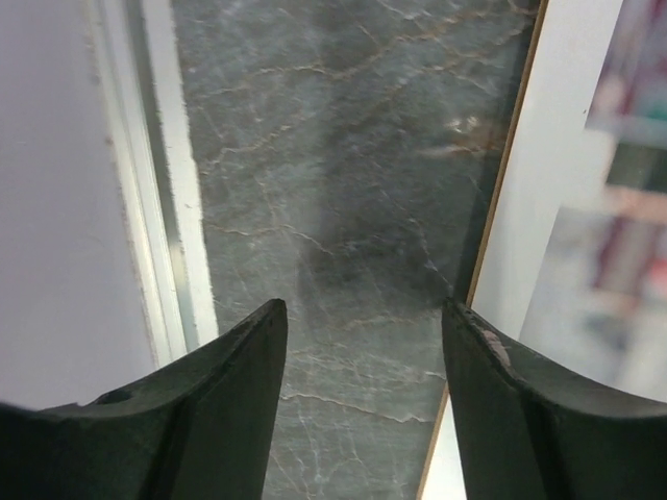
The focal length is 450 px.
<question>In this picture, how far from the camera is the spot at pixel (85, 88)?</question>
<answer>Looks like 22.4 cm.</answer>
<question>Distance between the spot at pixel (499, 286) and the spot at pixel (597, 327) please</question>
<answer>roughly 3.2 cm</answer>
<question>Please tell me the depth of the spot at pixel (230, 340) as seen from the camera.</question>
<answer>10.6 cm, roughly.</answer>
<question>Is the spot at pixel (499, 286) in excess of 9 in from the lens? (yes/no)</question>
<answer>No</answer>
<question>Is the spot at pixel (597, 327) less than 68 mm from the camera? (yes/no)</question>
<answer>No</answer>
